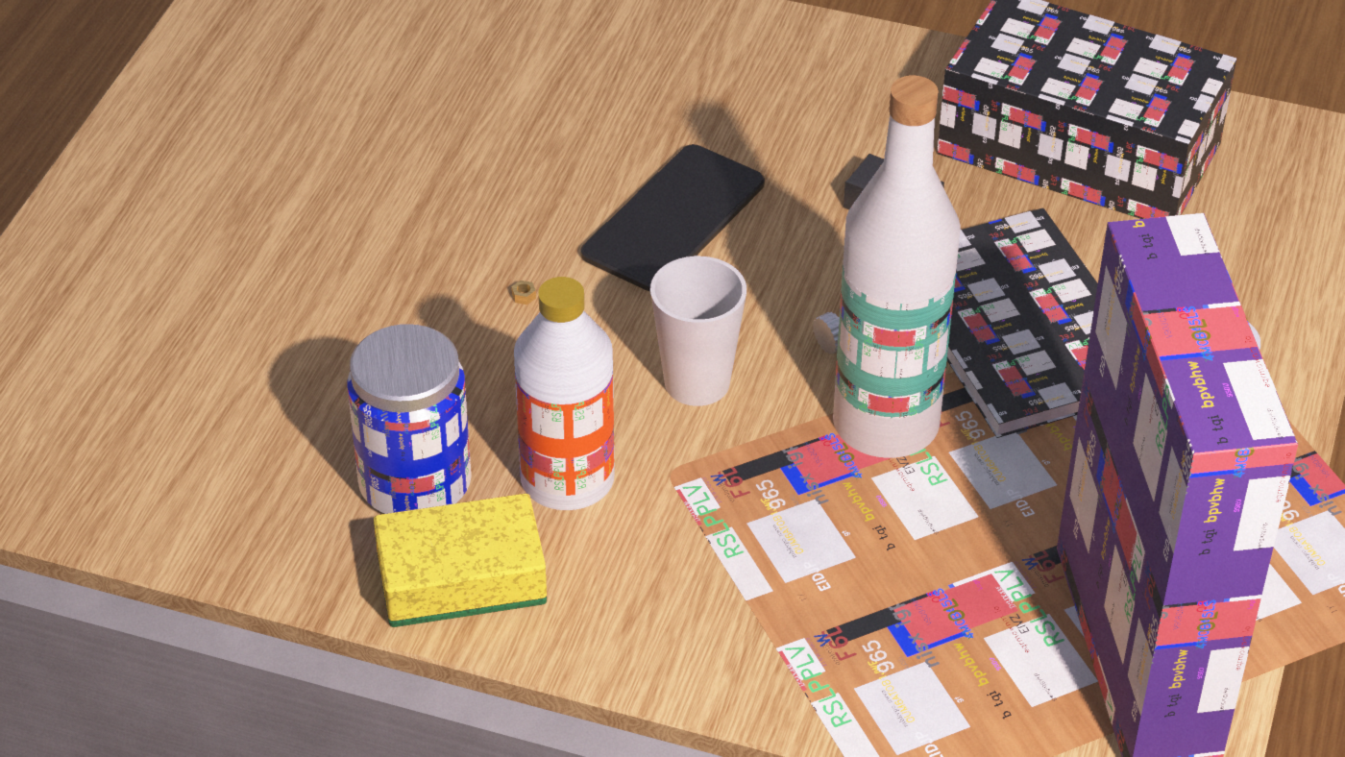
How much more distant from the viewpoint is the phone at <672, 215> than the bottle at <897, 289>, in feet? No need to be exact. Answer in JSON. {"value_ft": 1}
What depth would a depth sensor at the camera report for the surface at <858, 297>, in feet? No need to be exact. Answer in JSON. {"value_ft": 6}
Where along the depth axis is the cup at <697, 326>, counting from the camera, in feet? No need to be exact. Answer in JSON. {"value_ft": 6}
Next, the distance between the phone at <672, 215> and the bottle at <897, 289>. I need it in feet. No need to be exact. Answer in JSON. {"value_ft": 1}
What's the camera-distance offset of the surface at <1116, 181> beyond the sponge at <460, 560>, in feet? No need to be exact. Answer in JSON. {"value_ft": 1}
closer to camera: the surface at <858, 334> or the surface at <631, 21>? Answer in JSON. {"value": "surface at <858, 334>"}
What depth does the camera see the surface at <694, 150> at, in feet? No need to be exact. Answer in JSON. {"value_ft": 7}
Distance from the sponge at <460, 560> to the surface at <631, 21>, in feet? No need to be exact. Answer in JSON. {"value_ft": 2}
